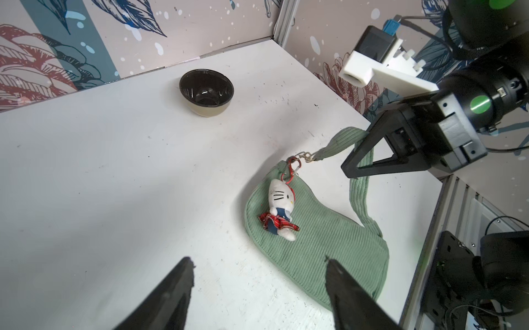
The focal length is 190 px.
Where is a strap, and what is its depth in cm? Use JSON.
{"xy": [350, 136], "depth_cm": 22.5}
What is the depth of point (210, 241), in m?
0.304
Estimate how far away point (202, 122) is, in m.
0.422
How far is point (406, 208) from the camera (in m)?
0.443
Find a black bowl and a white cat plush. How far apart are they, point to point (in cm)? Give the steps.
Black bowl: pixel (206, 88), depth ≈ 43.4 cm
White cat plush: pixel (281, 197), depth ≈ 30.4 cm
Offset in the image plane ≈ 26.8 cm
Depth offset = 43.4 - 30.4 = 13.0 cm
Total distance = sqrt(offset in the image plane^2 + depth offset^2) = sqrt(26.8^2 + 13.0^2) = 29.8 cm
